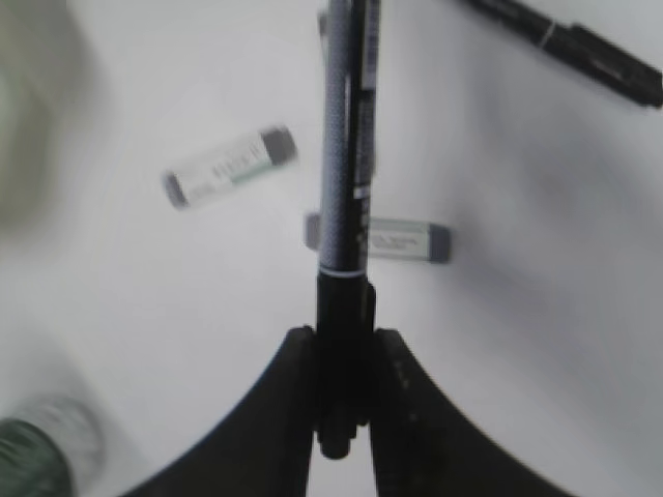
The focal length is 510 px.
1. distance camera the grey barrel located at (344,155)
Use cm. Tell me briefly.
The camera is 9.7 centimeters from the grey barrel located at (344,155).
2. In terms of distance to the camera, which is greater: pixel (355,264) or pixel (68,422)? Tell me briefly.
That would be pixel (68,422).
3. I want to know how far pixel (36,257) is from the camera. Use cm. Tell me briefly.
Roughly 26.4 centimeters from the viewpoint.
